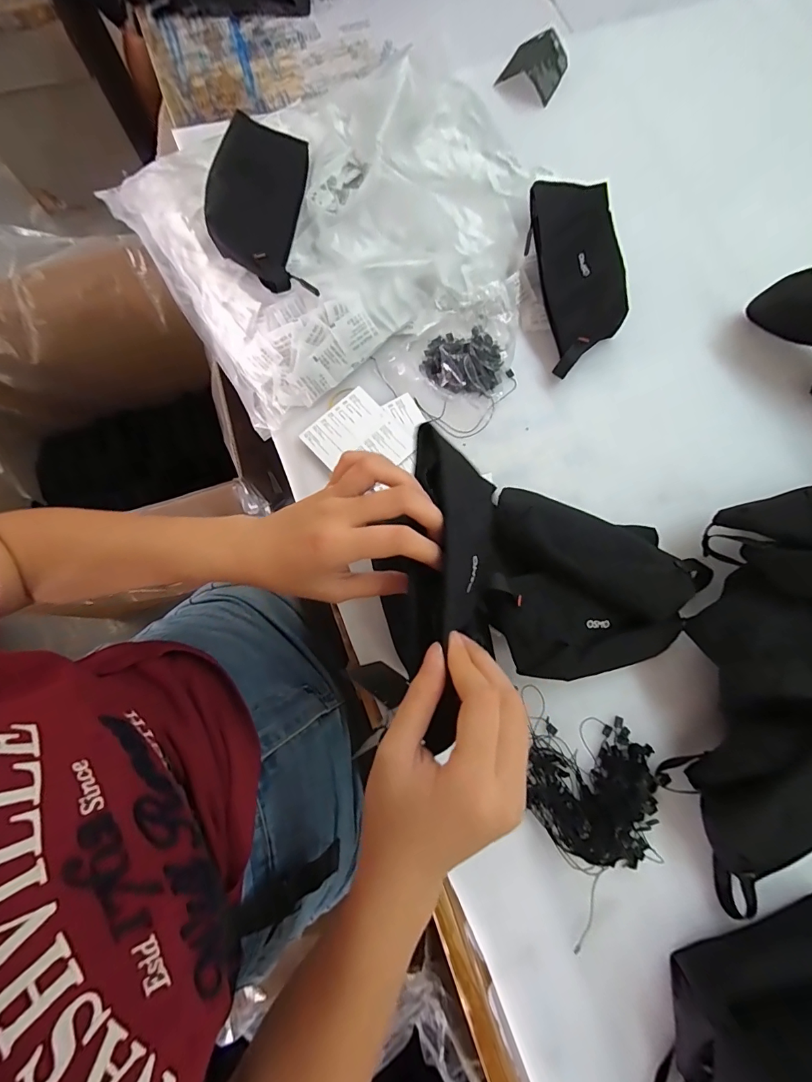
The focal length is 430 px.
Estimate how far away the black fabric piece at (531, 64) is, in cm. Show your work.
Edges: (495, 86), (555, 30)
True span ≈ 11.6 cm
Span in the image = √((555 - 495)² + (86 - 30)²) = 82 px
Distance = focal length × true span / span in the image = 430 × 11.6 / 82 = 60.8 cm
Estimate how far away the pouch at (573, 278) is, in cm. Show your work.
Edges: (535, 181), (566, 374)
True span ≈ 22.0 cm
Span in the image = √((566 - 535)² + (374 - 181)²) = 195 px
Distance = focal length × true span / span in the image = 430 × 22.0 / 195 = 48.5 cm
